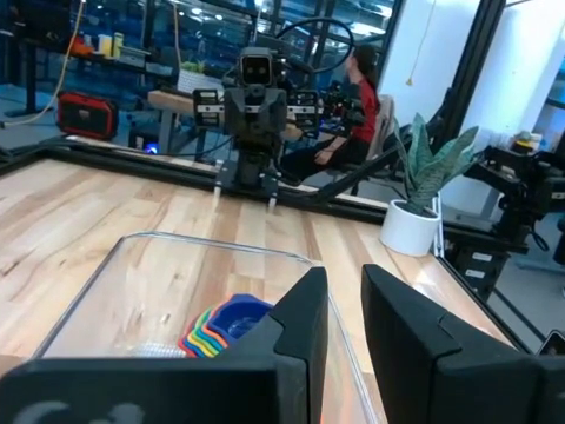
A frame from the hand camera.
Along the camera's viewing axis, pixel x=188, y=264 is 48.2 centimeters out.
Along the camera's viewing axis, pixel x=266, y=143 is 71.4 centimeters out.
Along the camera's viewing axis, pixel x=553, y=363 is 3.4 centimeters out.
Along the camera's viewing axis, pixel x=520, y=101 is 366.5 centimeters out.
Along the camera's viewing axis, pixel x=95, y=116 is 343.2 centimeters out.
